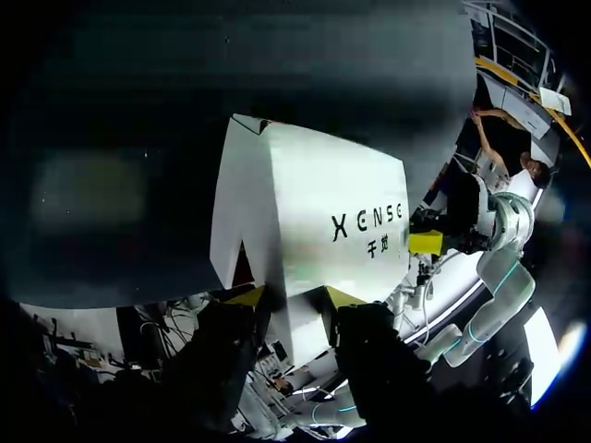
Tell which is farther away: the surface at (403,125) or the white lid at (315,203). the surface at (403,125)
Estimate depth: the surface at (291,148). 9.7 centimeters
How far is the surface at (388,109) from me, looking through this camera? 19.2 centimeters
How far off is the surface at (412,304) from whoever took this picture? 117.0 centimeters
How long would a straight line from the surface at (412,304) to the white lid at (315,203) be? 151.0 centimeters
distance from camera to the surface at (321,284)? 11.8 centimeters
depth from camera for the surface at (331,121) 16.2 centimeters
